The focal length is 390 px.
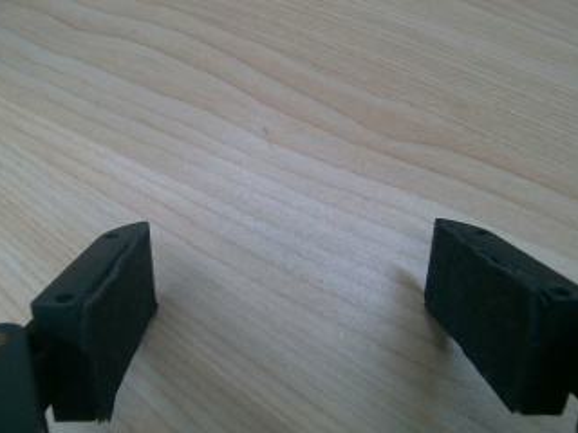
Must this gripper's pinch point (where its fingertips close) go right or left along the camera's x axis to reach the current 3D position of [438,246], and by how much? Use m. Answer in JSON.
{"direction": "right", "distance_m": 0.033}

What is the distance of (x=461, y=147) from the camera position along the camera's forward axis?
0.457 ft

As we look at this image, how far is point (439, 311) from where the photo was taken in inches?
3.90

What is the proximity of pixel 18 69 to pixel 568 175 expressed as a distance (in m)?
0.200

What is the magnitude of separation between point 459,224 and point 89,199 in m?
0.103

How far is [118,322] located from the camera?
6.9 cm

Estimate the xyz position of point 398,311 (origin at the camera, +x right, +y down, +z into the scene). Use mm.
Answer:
(29, 26, 109)

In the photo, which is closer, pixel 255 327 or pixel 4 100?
pixel 255 327

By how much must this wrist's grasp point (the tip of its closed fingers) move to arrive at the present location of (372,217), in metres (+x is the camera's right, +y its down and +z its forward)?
(0.026, -0.006, 0.010)

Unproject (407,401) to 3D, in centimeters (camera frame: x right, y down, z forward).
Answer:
(2.9, 4.5, 9.8)

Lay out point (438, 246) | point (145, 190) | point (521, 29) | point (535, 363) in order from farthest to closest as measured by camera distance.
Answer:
point (521, 29), point (145, 190), point (438, 246), point (535, 363)

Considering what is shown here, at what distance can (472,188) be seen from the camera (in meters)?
0.131

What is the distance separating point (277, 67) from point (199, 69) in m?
0.030

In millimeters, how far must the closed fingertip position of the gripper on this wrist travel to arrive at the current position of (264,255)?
8

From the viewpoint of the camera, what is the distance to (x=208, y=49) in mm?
154

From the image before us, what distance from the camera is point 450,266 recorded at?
85 mm

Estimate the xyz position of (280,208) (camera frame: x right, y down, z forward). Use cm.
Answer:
(-0.3, -0.3, 12.1)

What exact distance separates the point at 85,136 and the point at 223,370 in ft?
0.296

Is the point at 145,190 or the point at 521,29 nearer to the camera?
the point at 145,190

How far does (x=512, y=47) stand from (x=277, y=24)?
9.7cm

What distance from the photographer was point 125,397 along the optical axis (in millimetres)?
92

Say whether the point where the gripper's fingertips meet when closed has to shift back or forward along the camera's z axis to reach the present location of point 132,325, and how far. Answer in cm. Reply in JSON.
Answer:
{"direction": "back", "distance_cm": 3.8}

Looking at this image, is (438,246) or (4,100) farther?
(4,100)

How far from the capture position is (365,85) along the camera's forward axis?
15.1 cm

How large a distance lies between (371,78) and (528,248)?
8.0cm

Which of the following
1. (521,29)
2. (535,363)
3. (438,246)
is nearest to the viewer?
(535,363)

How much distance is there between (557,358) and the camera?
6.6cm
